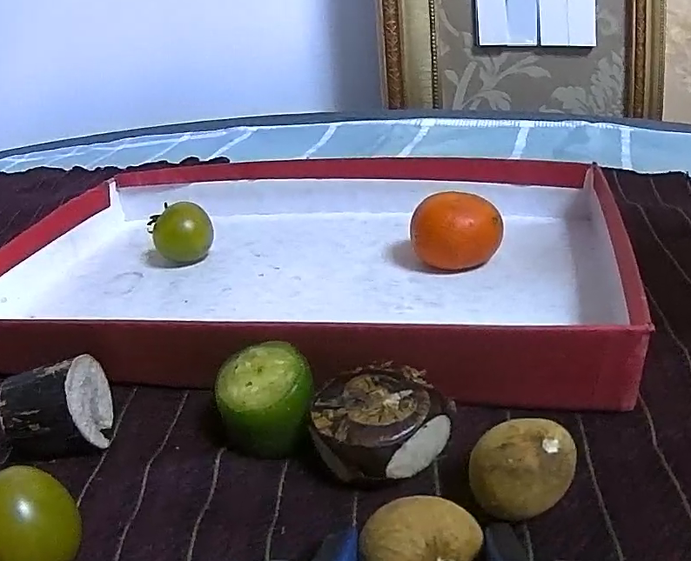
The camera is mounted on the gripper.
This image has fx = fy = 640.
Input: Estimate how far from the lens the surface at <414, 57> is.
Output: From the lens, the surface at <414, 57> is about 87.2 centimeters away.
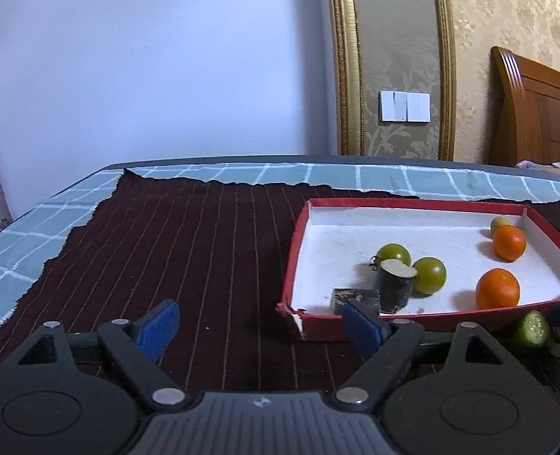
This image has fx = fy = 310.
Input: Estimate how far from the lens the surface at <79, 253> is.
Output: From the lens, the surface at <79, 253> is about 34.9 centimeters away.
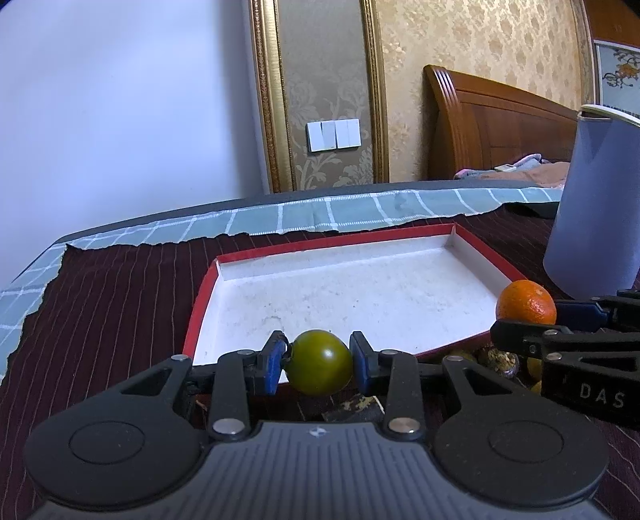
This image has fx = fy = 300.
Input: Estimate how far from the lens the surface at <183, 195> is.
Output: From the lens, the surface at <183, 195> is about 85.5 centimeters away.
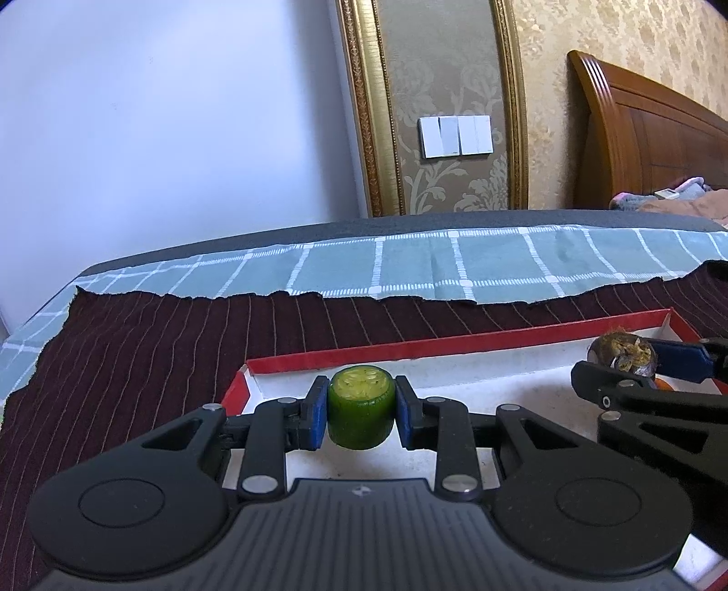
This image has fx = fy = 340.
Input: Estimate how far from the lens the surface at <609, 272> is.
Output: From the lens, the surface at <609, 272> is about 30.0 centimeters away.
